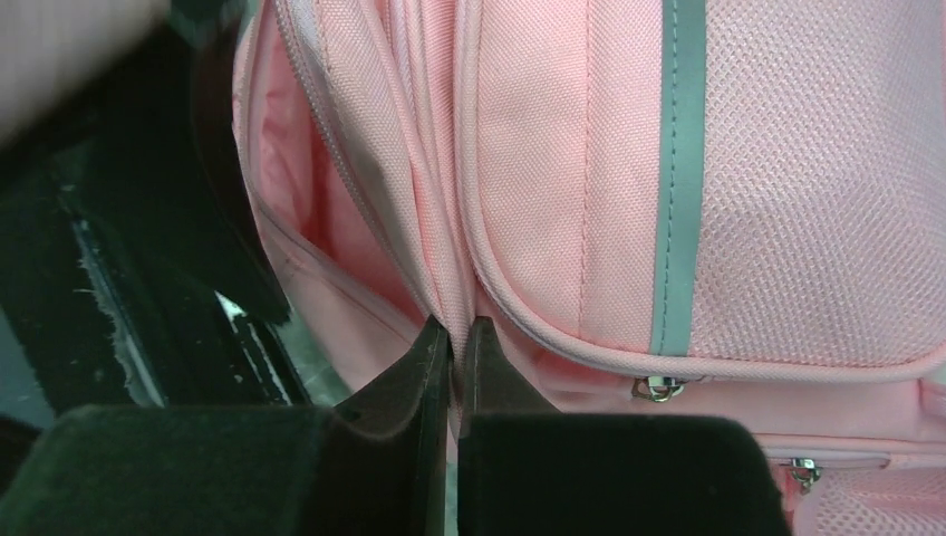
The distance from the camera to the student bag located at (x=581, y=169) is 5 inches.
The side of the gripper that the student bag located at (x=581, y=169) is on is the right.
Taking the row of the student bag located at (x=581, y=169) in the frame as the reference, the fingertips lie below it.
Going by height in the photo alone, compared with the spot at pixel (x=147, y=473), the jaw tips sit higher.
